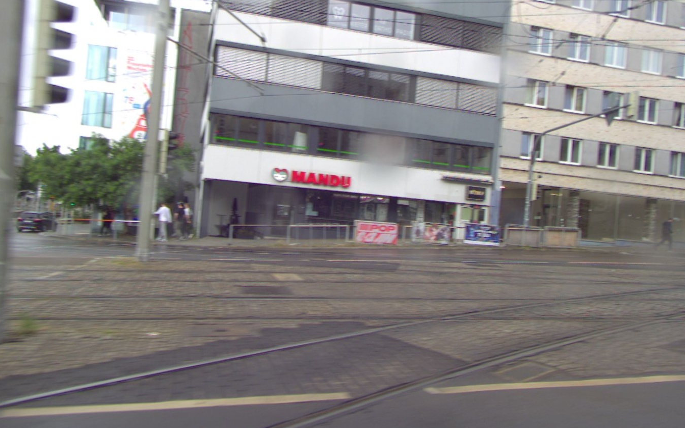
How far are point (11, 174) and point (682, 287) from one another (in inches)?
468

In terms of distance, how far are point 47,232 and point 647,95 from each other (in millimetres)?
35670

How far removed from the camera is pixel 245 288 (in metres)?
8.43

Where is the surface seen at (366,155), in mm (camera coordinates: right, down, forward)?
(1154, -2848, 25611)

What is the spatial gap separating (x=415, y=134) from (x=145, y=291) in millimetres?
20573

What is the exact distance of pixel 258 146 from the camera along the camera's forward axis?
23714 mm

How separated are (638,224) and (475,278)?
32.1 metres

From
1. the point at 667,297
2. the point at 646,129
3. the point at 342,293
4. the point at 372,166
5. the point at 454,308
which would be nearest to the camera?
the point at 454,308

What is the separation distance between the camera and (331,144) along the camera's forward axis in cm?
3034

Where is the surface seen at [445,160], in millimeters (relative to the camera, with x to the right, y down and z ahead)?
(5281, -2720, 26979)

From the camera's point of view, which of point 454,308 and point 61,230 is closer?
point 454,308

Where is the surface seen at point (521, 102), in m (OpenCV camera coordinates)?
(9.51, -5.76, 28.09)

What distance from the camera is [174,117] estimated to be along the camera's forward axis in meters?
35.5

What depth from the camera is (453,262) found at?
1443 cm

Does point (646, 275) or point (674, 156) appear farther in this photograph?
point (674, 156)

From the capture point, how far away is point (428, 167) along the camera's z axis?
2656cm

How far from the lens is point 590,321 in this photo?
7168 millimetres

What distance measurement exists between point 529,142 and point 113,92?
87.9 ft

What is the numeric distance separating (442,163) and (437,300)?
1972 cm

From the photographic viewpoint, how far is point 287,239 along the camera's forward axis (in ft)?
71.7

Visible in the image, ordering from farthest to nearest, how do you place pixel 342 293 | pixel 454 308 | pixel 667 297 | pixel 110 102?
pixel 110 102 > pixel 667 297 > pixel 342 293 > pixel 454 308

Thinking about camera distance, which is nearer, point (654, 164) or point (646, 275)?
point (646, 275)

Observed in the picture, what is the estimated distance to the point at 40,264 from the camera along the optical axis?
406 inches
